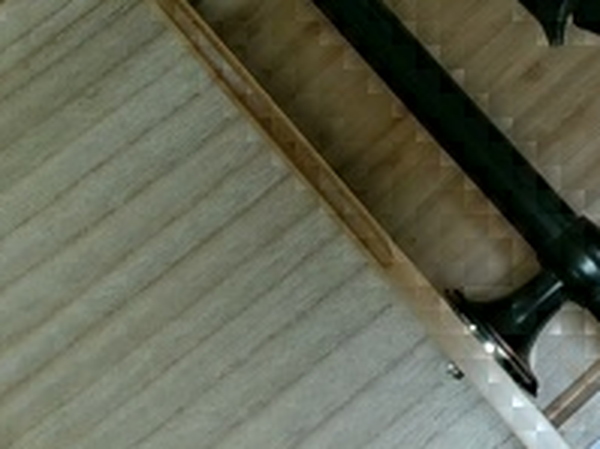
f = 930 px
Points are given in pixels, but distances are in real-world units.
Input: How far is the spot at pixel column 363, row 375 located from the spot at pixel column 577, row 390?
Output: About 9.5 cm.
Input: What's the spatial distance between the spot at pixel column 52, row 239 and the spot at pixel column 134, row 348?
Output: My estimate is 6.5 cm.
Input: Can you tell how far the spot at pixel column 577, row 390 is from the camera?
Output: 40.0 cm.
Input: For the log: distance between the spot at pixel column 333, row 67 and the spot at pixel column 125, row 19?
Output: Best guess: 10.5 cm.
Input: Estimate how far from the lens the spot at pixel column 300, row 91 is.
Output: It's 44.1 cm away.
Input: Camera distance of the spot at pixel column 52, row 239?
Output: It's roughly 45.4 cm from the lens.
